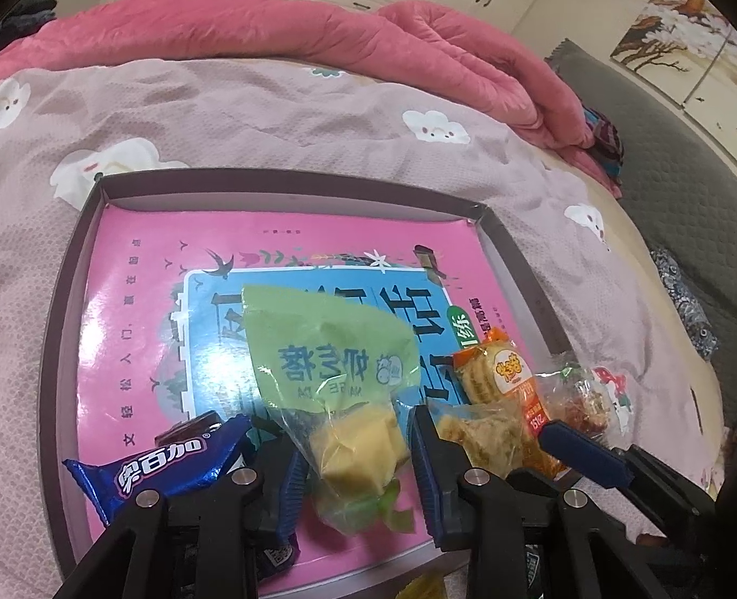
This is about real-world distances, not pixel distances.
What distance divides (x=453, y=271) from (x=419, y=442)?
0.172 metres

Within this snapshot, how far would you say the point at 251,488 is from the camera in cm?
6.8

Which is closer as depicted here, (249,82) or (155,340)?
(155,340)

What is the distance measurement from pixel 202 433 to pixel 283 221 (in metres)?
0.146

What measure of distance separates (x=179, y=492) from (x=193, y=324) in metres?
0.093

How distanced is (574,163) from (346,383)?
132.4cm

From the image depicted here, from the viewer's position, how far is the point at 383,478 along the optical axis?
87 mm

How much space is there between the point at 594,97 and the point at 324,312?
1856 millimetres

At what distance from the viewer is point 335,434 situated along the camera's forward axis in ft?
0.293

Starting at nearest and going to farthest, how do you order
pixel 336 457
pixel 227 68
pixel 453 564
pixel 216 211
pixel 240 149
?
pixel 336 457
pixel 453 564
pixel 216 211
pixel 240 149
pixel 227 68

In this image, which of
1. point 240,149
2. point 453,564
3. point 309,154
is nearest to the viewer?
point 453,564

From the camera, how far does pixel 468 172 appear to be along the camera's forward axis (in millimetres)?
324

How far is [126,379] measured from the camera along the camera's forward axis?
0.117 metres

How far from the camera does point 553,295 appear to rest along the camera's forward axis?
27.5 centimetres

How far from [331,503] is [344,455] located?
0.075ft

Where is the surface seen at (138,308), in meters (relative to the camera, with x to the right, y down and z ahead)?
(-0.115, 0.002, 0.136)

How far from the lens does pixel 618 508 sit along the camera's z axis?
0.543ft

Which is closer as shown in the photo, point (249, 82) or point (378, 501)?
point (378, 501)

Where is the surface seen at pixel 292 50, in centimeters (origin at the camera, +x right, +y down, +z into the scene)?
(-13.1, -44.9, 45.5)

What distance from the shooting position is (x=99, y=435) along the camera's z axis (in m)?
0.097

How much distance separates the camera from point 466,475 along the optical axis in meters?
0.074

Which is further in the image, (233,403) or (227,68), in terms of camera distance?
(227,68)

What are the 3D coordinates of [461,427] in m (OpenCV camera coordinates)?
(0.042, 0.057, 0.136)
